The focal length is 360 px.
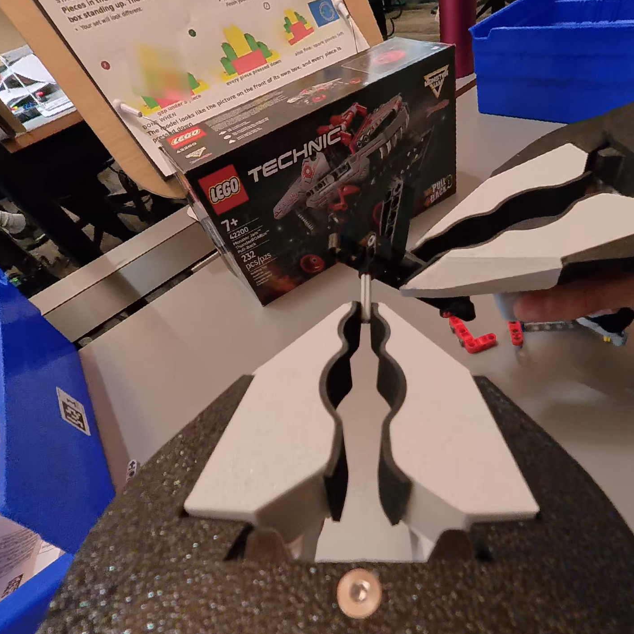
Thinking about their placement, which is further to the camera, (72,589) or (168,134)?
(168,134)

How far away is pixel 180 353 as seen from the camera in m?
0.373

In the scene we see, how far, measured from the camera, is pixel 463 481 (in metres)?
0.064

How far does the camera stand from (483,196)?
163 millimetres

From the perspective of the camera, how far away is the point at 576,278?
133 mm

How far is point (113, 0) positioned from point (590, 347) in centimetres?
49.3

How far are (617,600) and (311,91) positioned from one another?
1.253ft

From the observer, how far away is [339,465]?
0.072 meters

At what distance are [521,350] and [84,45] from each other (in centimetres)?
44.9

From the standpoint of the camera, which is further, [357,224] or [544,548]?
[357,224]

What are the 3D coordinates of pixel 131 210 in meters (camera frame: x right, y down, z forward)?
(-0.916, -0.523, 2.037)

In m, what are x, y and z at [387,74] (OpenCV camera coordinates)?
(0.063, -0.202, 0.318)

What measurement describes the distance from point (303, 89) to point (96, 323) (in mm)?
337

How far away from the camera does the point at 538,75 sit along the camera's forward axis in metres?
0.446

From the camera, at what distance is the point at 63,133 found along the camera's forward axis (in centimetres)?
142.2

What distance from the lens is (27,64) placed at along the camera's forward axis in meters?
1.409

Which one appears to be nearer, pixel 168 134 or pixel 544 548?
pixel 544 548
